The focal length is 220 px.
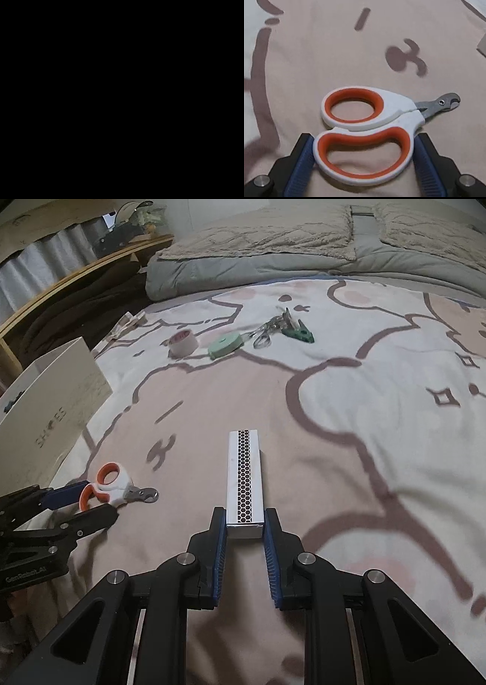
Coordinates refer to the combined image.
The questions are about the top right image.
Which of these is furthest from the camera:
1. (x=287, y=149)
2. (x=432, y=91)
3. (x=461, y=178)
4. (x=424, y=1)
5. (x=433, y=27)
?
(x=424, y=1)

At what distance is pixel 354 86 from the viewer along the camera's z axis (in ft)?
0.452

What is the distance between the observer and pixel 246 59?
0.483 feet

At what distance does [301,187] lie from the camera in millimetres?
90

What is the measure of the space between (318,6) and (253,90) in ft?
0.333

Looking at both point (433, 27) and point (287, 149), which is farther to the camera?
point (433, 27)

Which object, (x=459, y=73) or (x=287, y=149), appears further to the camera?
(x=459, y=73)

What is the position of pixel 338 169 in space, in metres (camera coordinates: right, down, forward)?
(-0.014, 0.037, 0.109)

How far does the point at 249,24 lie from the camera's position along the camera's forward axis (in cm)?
16.9

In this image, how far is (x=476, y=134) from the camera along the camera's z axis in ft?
0.421

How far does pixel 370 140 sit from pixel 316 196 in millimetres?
43

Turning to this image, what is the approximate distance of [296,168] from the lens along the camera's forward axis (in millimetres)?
88

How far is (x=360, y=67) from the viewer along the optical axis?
0.152m

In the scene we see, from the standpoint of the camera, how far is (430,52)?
164 millimetres

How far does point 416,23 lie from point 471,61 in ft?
0.195

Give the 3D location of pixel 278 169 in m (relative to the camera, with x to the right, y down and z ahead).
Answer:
(-0.037, 0.031, 0.086)

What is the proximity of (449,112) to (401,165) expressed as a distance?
5.1 centimetres
